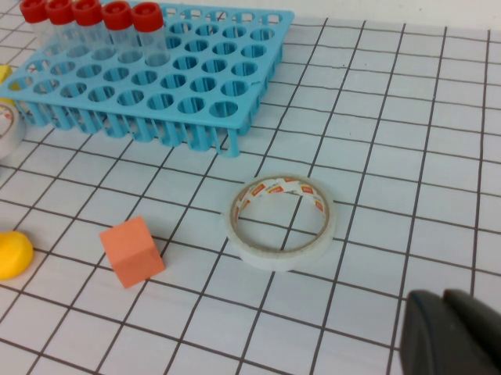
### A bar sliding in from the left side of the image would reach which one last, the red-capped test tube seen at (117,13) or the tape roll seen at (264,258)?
The tape roll

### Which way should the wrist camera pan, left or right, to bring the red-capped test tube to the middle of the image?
Left

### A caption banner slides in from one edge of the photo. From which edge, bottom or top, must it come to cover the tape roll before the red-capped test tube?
Bottom

